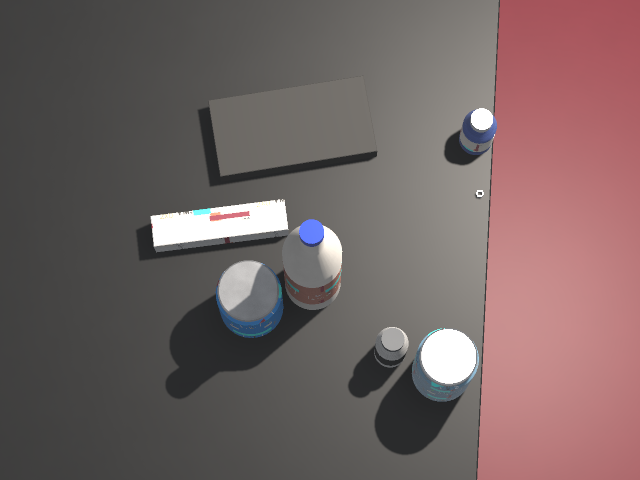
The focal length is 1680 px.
Estimate, in the real 3D scene, the distance from pixel <505, 140> to the box at pixel <219, 225>. (in meters) Number only.
Answer: 1.06
How far is the jar at pixel <444, 364> from the bottle at pixel <312, 265> (meters)? Number only.
Answer: 0.22
Give me the direct distance from pixel <229, 273> to pixel <237, 225>. (in meters) Number only.
Answer: 0.12
Give me the range from the camera to pixel <240, 99>. (in meters) Number only.
Answer: 2.33
1 m — is the jar at pixel <444, 364> closer than that to the camera?
Answer: Nope.
Can you tell me whether pixel <505, 140> or the box at pixel <219, 225> is closer to the camera?
Answer: box at pixel <219, 225>
I'm wondering how far pixel <245, 164> is from pixel <131, 222>. (in meters) Number only.
Answer: 0.18
